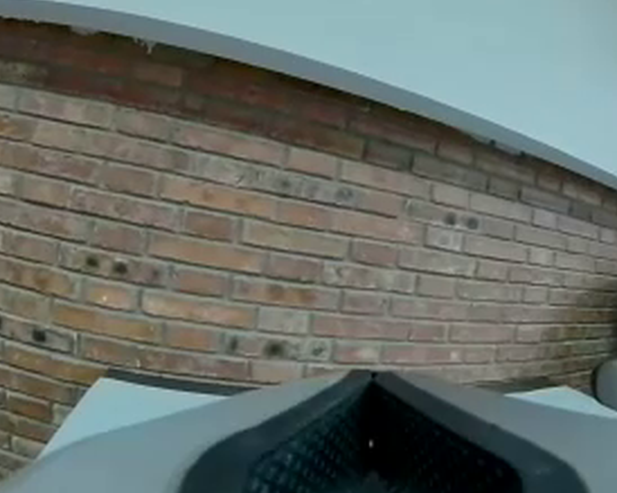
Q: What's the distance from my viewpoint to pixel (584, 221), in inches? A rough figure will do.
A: 35 in
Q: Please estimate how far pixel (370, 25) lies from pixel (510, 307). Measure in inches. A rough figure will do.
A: 32 in
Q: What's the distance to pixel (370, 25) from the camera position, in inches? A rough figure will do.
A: 23 in
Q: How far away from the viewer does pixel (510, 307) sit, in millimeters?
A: 847 mm
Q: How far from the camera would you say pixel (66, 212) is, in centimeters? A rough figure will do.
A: 63 cm
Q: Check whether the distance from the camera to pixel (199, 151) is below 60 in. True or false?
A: true
